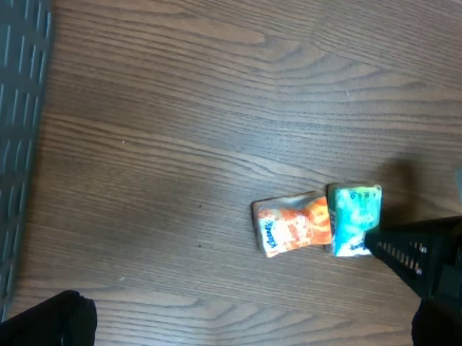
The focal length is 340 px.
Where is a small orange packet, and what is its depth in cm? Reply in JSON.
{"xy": [292, 220], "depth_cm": 34.1}
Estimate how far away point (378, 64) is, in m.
0.366
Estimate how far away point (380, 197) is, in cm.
35.6
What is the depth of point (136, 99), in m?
0.335
